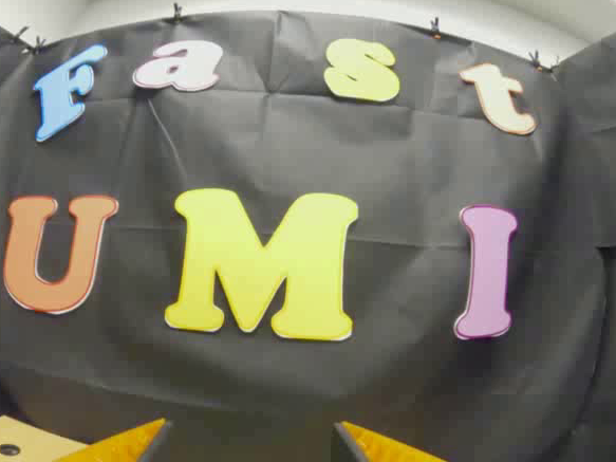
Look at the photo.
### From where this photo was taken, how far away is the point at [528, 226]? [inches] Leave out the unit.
27.4

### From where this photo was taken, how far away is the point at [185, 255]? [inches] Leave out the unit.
24.3

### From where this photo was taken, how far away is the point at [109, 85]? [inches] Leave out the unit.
27.9

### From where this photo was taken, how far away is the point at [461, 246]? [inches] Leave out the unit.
26.3

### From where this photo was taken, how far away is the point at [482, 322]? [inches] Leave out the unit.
24.5

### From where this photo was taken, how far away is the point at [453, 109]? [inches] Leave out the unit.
31.9

